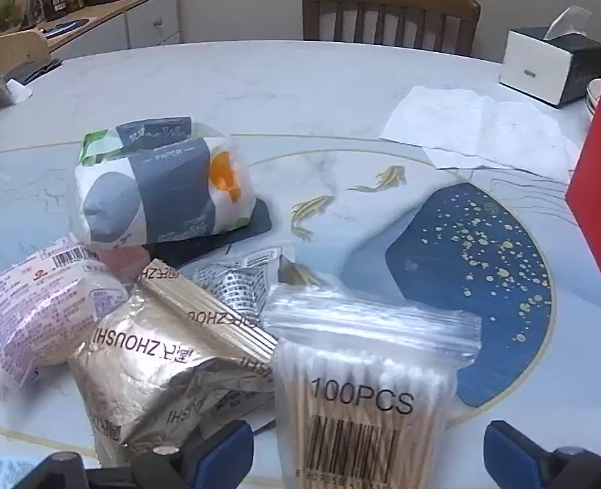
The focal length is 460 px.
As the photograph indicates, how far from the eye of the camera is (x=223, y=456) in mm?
107

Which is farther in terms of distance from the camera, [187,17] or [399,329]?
[187,17]

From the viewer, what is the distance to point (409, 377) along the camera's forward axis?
0.147 metres

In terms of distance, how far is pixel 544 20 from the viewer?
3.406ft

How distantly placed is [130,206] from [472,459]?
0.665ft

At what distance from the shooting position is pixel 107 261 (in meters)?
0.241

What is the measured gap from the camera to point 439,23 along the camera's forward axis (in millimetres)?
1062

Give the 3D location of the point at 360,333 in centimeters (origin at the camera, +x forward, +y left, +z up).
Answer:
(16.0, -2.1, -3.1)

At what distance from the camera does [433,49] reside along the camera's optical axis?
1.104 metres

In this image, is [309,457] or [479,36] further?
[479,36]

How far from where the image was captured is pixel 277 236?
0.289 m

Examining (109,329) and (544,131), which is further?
(544,131)

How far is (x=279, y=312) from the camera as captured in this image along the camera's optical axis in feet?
0.558

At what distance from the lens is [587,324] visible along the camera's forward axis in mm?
225

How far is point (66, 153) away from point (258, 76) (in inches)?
8.93

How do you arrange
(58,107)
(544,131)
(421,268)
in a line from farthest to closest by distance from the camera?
(58,107) → (544,131) → (421,268)

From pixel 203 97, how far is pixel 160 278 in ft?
1.031

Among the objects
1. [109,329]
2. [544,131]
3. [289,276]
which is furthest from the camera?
[544,131]

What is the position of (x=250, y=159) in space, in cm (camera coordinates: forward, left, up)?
(36.2, 4.0, 6.7)

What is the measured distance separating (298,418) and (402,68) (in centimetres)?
48.7

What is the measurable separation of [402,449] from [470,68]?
0.537 metres

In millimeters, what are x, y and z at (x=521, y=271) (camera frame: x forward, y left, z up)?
(259, -132, -13)

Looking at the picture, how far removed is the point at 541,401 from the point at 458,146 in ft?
0.794
